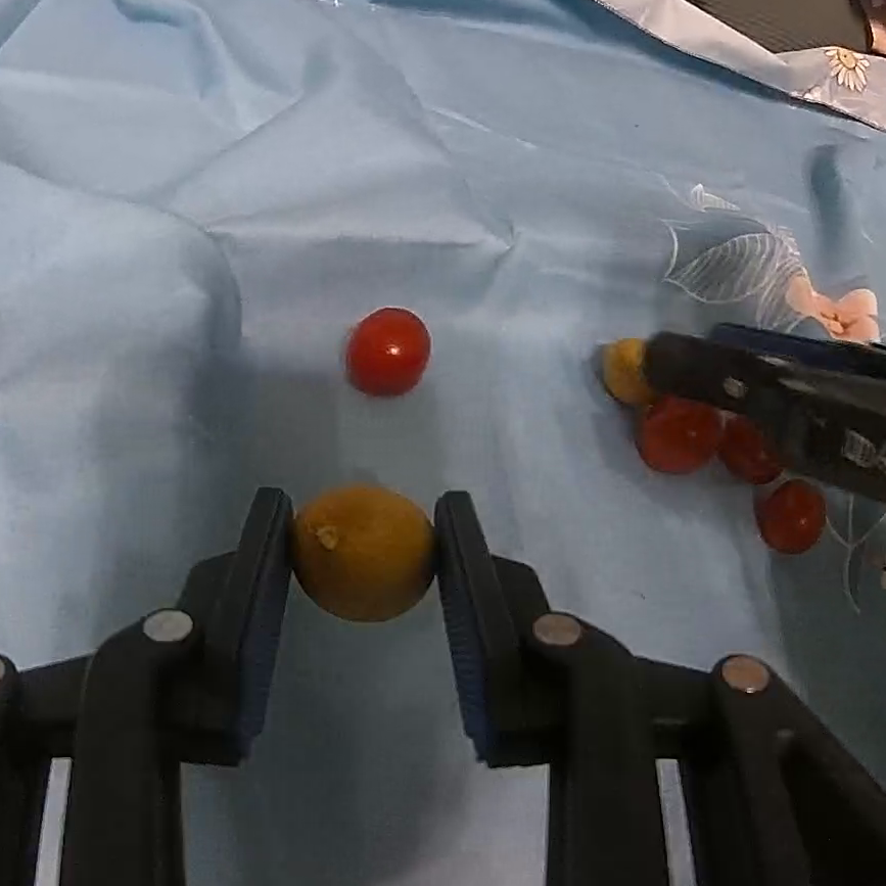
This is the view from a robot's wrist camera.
> With an aperture of 4.4 cm, is the gripper too narrow for the cherry tomato at (388, 351)? Yes or no?
No
> Would you say the cherry tomato at (388, 351) is closer to the viewer than the yellow fruit at (366, 540), or farther from the viewer?
farther
> To put the yellow fruit at (366, 540) at the cherry tomato at (388, 351), which way in the frame must it move? Answer with up or down.
up
